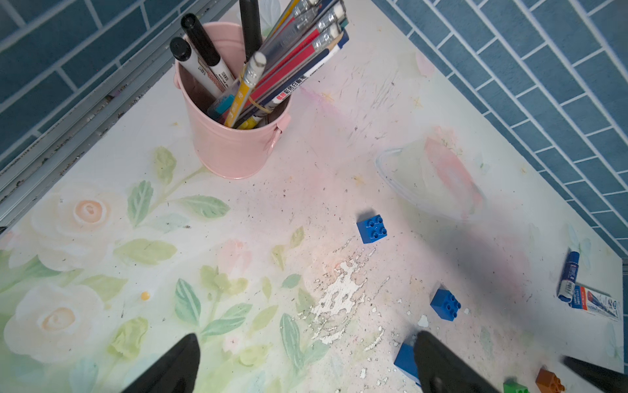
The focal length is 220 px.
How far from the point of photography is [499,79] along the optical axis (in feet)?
1.46

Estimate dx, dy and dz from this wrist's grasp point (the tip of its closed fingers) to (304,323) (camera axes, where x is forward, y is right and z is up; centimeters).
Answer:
(18.3, -0.3, -8.3)

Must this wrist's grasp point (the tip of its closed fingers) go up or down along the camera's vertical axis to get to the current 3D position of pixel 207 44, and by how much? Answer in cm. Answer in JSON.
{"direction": "up", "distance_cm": 17.5}

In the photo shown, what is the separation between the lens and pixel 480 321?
0.39m

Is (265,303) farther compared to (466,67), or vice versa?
(466,67)

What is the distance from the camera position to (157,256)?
0.24 metres

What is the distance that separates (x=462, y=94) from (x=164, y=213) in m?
0.62

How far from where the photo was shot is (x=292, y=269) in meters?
0.28

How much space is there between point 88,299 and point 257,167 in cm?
20.7

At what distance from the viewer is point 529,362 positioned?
16.19 inches

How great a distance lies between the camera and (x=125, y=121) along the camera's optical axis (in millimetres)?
250

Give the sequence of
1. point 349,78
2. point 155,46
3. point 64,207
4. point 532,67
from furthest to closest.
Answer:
1. point 532,67
2. point 349,78
3. point 155,46
4. point 64,207

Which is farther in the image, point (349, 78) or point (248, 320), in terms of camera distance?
point (349, 78)

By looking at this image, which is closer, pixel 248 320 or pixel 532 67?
pixel 248 320

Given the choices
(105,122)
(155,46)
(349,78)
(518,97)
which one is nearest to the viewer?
(105,122)

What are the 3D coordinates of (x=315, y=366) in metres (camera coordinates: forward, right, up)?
(0.274, 0.011, -0.182)

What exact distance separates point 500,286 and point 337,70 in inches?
18.73

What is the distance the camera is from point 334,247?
0.31m

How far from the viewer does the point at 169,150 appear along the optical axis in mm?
260

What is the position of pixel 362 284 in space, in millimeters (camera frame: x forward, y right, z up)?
(317, 80, -100)

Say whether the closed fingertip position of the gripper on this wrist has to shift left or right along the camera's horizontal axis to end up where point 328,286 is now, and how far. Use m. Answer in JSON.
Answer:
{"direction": "right", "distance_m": 0.029}

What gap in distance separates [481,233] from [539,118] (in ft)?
0.89

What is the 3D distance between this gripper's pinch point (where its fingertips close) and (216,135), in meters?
0.16

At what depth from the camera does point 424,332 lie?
0.293ft

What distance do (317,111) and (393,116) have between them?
0.15 m

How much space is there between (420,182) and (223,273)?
345 millimetres

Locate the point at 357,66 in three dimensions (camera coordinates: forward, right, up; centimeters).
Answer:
(38.5, 8.7, 23.5)
